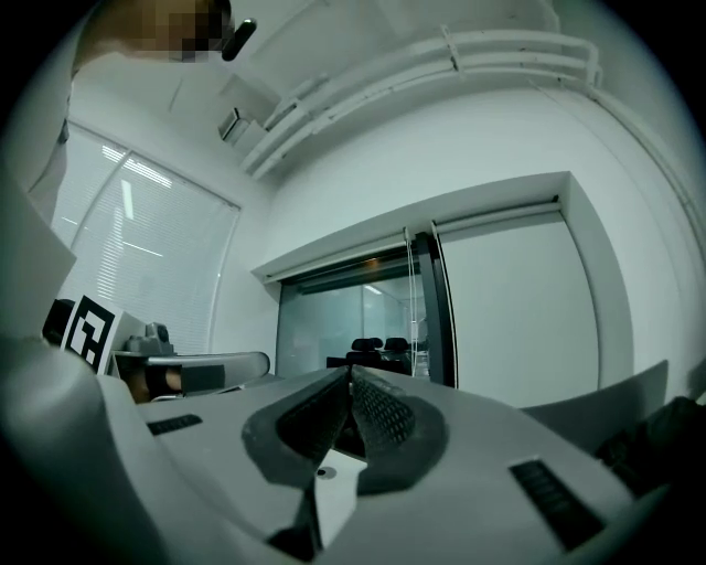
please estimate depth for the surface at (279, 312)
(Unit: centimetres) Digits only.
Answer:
158.4
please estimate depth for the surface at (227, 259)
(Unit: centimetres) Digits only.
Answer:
123.1
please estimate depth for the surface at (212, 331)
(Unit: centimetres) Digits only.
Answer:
103.5
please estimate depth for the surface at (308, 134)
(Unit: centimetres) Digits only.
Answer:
110.4
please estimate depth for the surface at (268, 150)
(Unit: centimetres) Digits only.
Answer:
130.9
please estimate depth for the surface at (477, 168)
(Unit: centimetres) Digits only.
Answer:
54.4
